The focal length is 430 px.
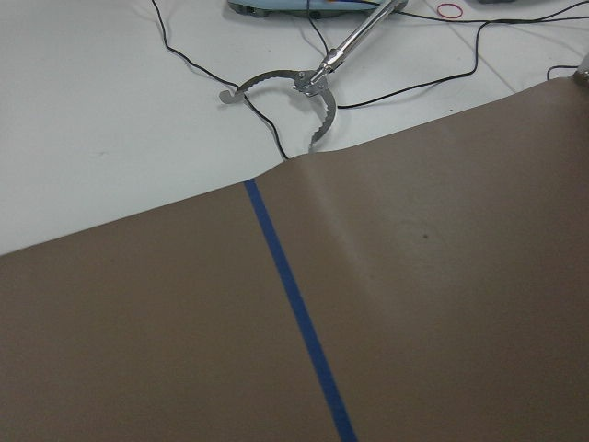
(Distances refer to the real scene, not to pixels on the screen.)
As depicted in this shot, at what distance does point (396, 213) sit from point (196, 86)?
1.292ft

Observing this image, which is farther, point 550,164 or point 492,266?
point 550,164

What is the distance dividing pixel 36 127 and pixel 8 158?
0.059m

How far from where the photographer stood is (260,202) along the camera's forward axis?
382mm

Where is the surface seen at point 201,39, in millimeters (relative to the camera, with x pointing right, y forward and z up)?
(-151, 686, 296)

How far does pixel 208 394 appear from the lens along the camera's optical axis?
0.975ft

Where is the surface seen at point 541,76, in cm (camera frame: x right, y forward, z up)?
(35.7, 61.8, 21.2)

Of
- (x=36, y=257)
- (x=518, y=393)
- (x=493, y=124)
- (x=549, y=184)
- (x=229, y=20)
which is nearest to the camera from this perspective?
(x=518, y=393)

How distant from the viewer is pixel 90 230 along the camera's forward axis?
372 mm

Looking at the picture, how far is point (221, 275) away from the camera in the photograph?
1.133 feet

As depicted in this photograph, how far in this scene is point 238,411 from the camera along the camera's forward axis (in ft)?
0.955

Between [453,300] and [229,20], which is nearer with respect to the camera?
[453,300]

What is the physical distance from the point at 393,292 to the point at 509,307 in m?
0.087

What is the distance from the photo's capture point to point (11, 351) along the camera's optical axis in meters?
0.317

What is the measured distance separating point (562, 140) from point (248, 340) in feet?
1.142

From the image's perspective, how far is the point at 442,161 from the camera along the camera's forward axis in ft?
1.317

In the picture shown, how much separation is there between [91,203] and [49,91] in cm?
23.5

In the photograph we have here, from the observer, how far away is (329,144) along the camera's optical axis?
558 mm

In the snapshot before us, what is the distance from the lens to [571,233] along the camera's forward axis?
35.6 cm

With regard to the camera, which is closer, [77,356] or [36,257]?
[77,356]

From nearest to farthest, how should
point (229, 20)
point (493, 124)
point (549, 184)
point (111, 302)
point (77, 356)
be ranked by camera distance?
point (77, 356) < point (111, 302) < point (549, 184) < point (493, 124) < point (229, 20)

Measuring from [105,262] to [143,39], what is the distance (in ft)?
1.573

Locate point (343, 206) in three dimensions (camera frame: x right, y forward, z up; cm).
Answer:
(4.3, 37.7, 1.5)
